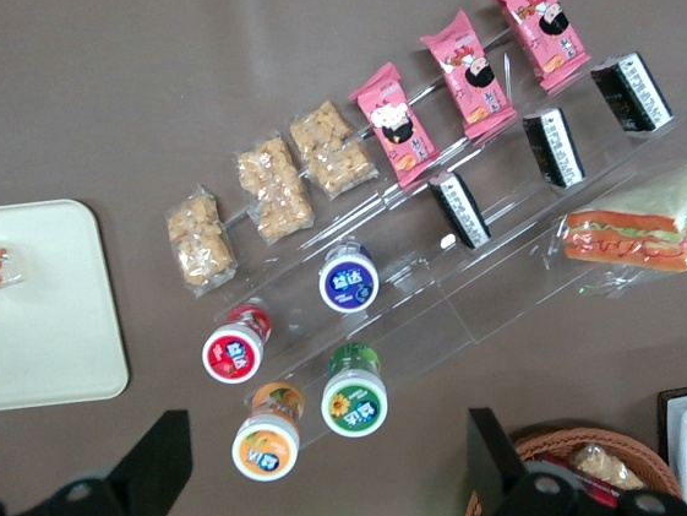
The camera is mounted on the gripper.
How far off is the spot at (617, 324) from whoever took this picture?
Looks like 61.4 centimeters.
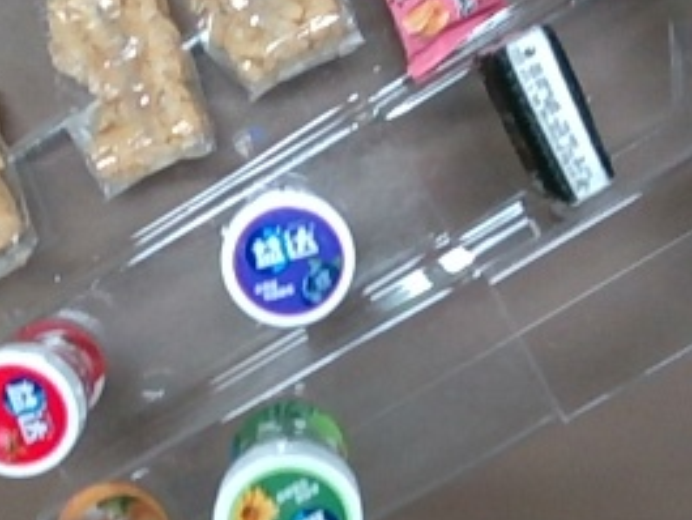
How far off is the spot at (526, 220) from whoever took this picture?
Looks like 57.7 centimeters.
